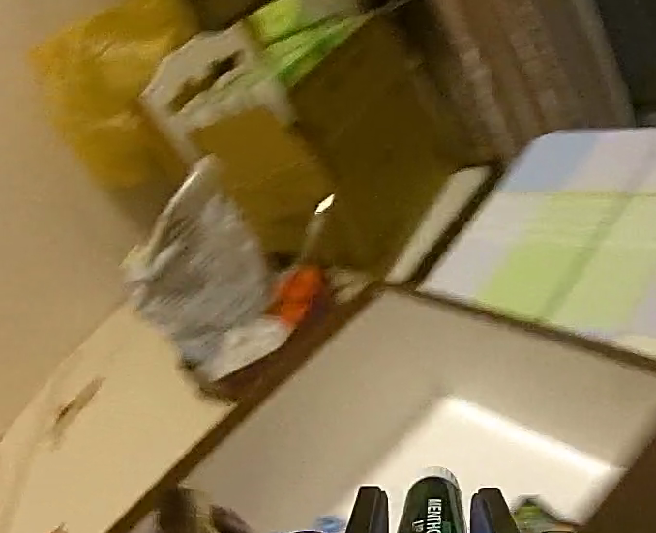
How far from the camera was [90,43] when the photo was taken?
1521mm

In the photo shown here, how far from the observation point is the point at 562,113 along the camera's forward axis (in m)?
1.668

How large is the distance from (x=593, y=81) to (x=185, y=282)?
3.925 feet

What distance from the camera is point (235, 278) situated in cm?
130.1

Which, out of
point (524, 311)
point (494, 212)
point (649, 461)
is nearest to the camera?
point (649, 461)

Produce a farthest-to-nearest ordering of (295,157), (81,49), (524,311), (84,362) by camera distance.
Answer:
(84,362)
(81,49)
(295,157)
(524,311)

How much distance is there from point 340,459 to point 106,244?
1.405 metres

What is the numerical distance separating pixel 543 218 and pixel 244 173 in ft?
2.576

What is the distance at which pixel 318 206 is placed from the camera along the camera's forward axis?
1300 millimetres

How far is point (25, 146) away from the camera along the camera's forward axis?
1616mm

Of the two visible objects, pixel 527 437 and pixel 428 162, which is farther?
pixel 428 162

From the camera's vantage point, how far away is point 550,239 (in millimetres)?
629

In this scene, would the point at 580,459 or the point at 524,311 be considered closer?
the point at 580,459

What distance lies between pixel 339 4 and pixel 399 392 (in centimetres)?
115.1

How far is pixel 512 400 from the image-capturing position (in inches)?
18.02

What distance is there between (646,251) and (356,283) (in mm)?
800

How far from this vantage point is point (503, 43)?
1.598m

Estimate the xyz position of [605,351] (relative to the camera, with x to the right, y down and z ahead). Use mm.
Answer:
(138, 42, 343)

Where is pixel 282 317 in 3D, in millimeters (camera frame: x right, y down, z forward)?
(-78, 86, 1228)

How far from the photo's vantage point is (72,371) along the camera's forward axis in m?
1.668

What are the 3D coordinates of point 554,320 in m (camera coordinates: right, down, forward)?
(0.177, 0.041, 0.546)

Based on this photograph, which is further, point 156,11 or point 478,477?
point 156,11

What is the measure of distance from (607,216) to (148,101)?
3.645ft
